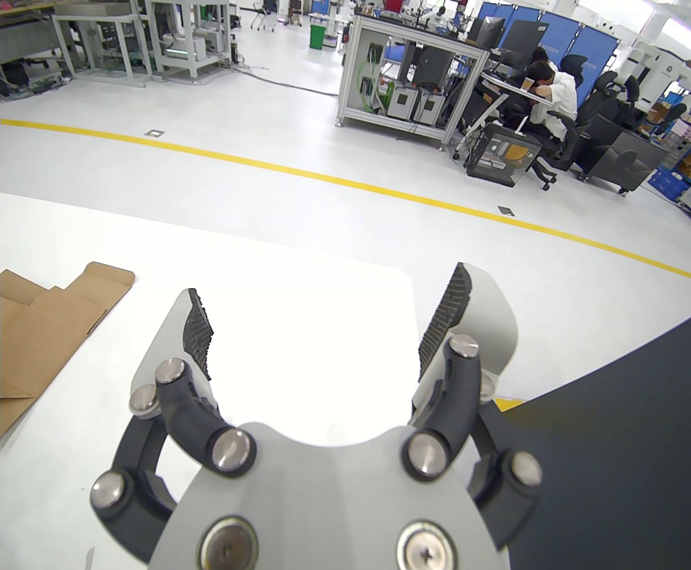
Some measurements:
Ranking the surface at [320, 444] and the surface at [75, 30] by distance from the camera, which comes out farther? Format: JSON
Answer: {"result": "surface at [75, 30]"}
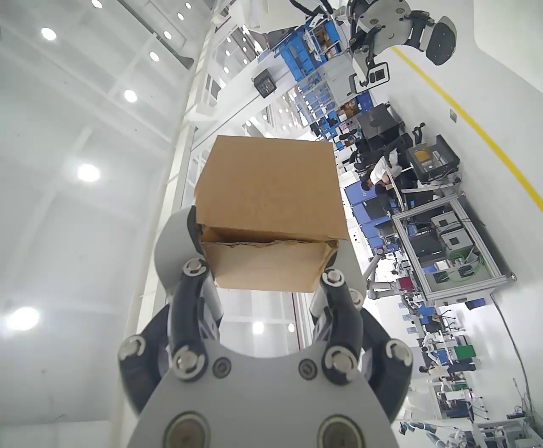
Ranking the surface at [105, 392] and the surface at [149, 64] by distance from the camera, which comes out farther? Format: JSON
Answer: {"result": "surface at [149, 64]"}
